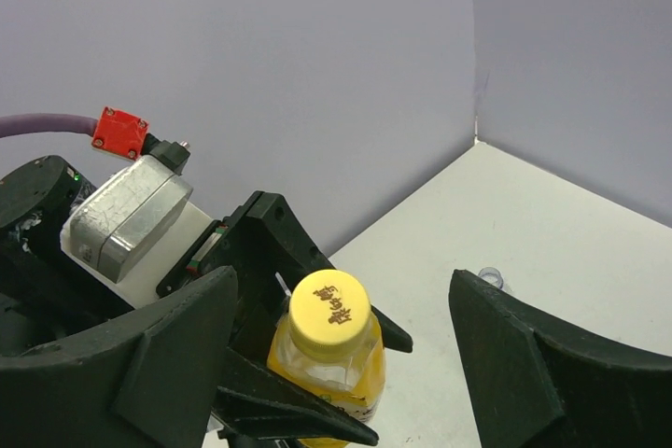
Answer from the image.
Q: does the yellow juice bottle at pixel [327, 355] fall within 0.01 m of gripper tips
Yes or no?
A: no
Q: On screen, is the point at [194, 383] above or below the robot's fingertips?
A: below
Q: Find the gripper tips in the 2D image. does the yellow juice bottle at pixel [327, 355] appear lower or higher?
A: lower
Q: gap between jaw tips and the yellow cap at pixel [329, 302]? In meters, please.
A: 0.012
